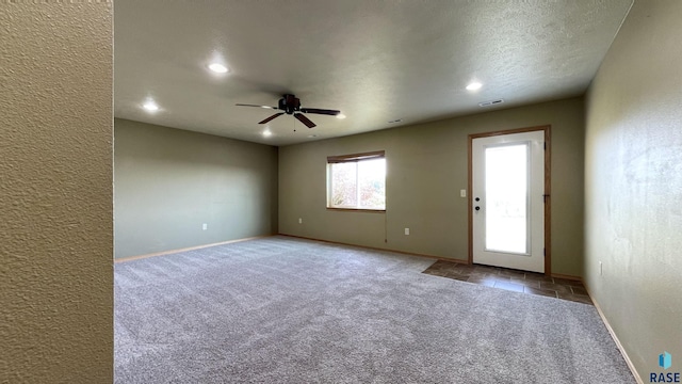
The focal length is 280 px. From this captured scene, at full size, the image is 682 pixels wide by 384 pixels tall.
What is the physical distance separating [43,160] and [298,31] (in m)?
2.04

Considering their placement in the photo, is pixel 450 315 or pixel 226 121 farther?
pixel 226 121

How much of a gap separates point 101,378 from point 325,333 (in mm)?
1923

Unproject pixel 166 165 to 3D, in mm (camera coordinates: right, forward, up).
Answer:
(-3194, 5164, 479)

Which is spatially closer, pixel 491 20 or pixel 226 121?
pixel 491 20

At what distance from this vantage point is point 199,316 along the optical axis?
2.56 m

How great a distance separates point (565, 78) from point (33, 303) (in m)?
4.08

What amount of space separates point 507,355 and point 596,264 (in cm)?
162

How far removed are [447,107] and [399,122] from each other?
1007mm

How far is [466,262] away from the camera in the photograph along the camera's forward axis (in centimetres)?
439

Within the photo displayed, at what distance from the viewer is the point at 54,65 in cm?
48

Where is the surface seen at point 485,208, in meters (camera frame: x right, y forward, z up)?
(2.17, 4.23, -0.25)

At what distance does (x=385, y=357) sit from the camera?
1943 mm

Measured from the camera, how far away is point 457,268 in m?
4.12

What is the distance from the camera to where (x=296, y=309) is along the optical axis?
2.68 m

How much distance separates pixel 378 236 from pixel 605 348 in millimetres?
3669

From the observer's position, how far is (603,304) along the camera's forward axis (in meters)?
2.48

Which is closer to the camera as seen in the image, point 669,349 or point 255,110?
point 669,349

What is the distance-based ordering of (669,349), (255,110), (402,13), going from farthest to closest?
(255,110), (402,13), (669,349)

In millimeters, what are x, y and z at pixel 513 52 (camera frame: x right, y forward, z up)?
(1501, 2457, 1213)

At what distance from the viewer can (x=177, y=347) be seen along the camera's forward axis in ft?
6.78

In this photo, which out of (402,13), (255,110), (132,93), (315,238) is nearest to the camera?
(402,13)

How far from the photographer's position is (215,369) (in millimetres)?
1820
